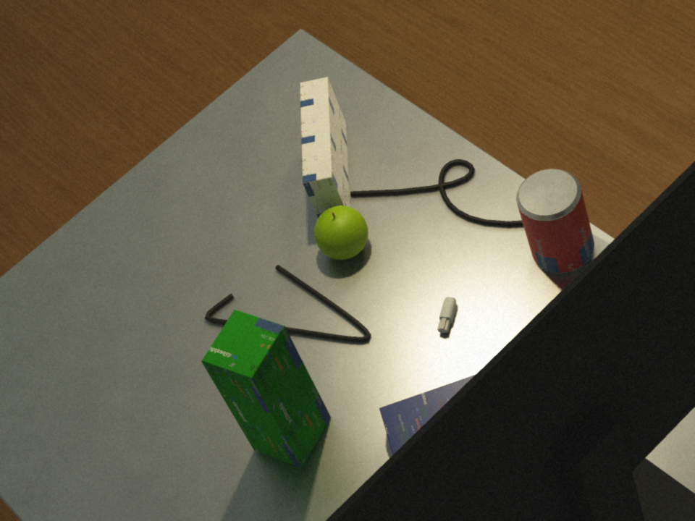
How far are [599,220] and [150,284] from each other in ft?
3.136

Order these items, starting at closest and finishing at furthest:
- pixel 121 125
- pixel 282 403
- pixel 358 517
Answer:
pixel 358 517 → pixel 282 403 → pixel 121 125

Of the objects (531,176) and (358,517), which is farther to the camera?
(531,176)

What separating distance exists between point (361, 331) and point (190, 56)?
142.3cm

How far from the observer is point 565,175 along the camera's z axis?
194.8 cm

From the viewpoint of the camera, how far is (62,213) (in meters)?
3.167

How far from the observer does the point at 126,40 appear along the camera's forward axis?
133.97 inches

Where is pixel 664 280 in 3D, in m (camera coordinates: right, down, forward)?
(0.281, 0.018, 1.528)

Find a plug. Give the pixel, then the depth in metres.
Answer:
(447, 314), 1.996 metres

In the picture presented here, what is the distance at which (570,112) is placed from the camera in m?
2.996

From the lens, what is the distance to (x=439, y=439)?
140.0 centimetres

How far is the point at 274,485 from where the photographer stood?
6.347 ft

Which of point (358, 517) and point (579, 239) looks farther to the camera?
point (579, 239)

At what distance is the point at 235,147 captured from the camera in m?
2.261

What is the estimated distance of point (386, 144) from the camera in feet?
7.202

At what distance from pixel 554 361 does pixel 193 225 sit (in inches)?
32.76

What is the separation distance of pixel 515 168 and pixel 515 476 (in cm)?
148.0

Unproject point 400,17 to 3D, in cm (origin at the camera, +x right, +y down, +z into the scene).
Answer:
(10.0, -45.9, 324.4)
